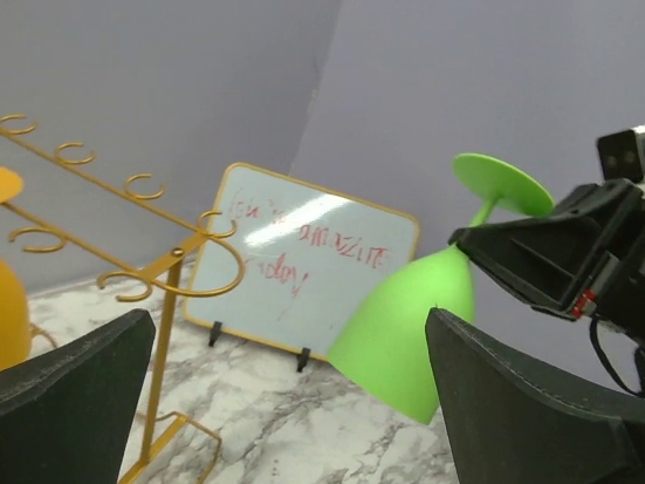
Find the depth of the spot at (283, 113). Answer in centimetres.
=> 92.9 cm.
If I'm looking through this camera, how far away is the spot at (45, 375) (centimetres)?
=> 8.9 cm.
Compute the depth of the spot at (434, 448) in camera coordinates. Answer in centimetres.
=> 69.8 cm.
